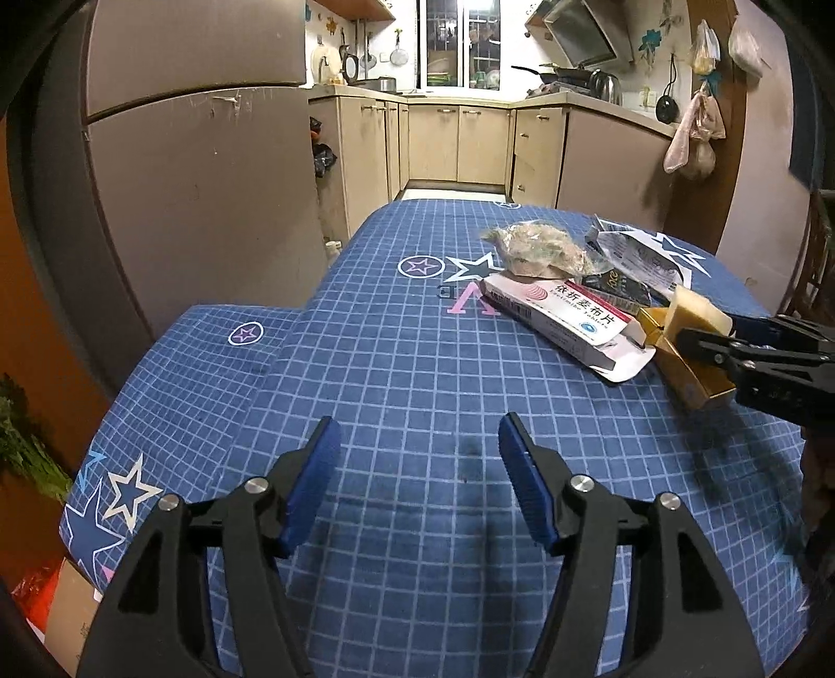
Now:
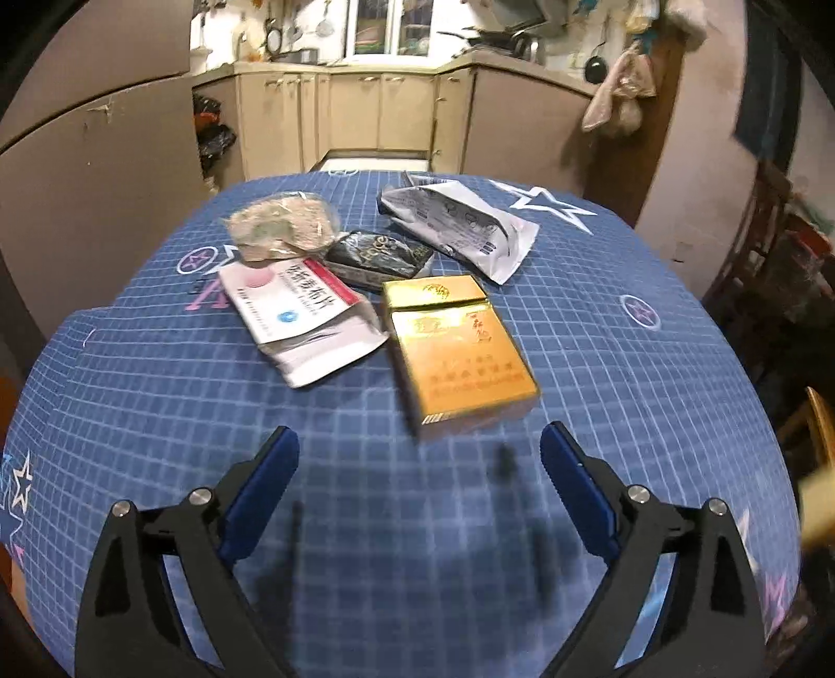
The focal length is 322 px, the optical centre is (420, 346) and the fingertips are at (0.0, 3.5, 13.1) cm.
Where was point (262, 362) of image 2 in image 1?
[569, 364]
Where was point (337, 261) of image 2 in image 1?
[592, 287]
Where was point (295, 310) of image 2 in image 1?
[589, 323]
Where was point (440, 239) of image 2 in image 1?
[635, 276]
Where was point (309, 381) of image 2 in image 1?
[624, 379]
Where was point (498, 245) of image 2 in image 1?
[678, 285]
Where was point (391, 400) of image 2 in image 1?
[664, 393]
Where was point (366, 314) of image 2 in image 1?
[629, 331]
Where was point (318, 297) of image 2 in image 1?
[599, 314]
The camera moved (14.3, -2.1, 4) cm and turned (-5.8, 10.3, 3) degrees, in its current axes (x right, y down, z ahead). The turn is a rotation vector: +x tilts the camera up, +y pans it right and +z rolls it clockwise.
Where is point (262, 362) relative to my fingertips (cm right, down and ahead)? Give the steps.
Match in image 1: (569, 364)
Lens distortion: too large to triangulate
Estimated depth ≈ 15.9 cm
Right of the camera ≈ -8.5 cm
Down from the camera ≈ 0.9 cm
From the fingertips = (right, down, depth) − fingertips = (-8.5, 0.9, 15.9) − (0.0, 3.5, 13.1) = (-8.5, -2.6, 2.8) cm
Between the fingers? no
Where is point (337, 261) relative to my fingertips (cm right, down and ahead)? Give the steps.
Match in image 1: (592, 287)
Lens distortion: too large to triangulate
Estimated depth ≈ 19.8 cm
Right of the camera ≈ -5.3 cm
Down from the camera ≈ -5.5 cm
From the fingertips = (right, down, depth) − fingertips = (-5.3, -5.5, 19.8) − (0.0, 3.5, 13.1) = (-5.3, -9.0, 6.7) cm
Between the fingers? no
